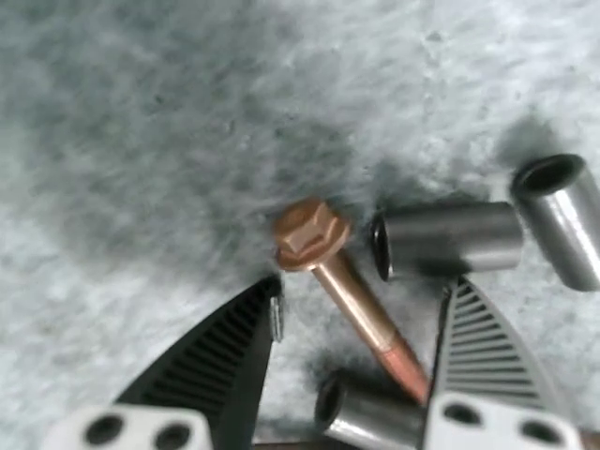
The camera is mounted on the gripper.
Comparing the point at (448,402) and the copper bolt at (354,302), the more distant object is the copper bolt at (354,302).
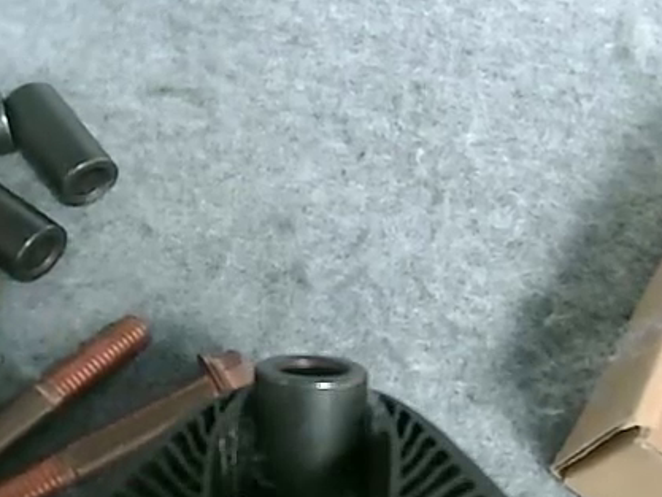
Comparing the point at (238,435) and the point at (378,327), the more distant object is the point at (378,327).
